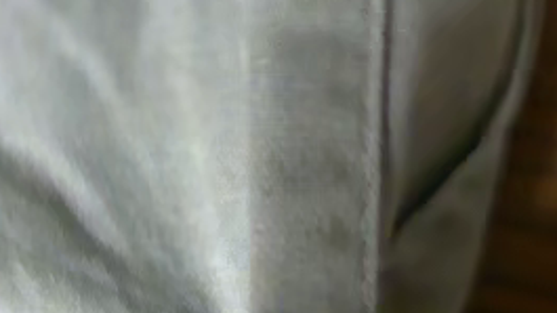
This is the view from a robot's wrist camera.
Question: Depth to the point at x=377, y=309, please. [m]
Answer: ~0.093 m

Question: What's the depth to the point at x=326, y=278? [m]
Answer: ~0.096 m

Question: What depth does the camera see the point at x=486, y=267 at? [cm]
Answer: ~9.0 cm

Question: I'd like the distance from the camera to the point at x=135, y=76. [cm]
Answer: ~11.8 cm

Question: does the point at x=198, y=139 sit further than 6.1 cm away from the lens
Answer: yes

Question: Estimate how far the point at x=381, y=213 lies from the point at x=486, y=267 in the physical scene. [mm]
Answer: ~16 mm

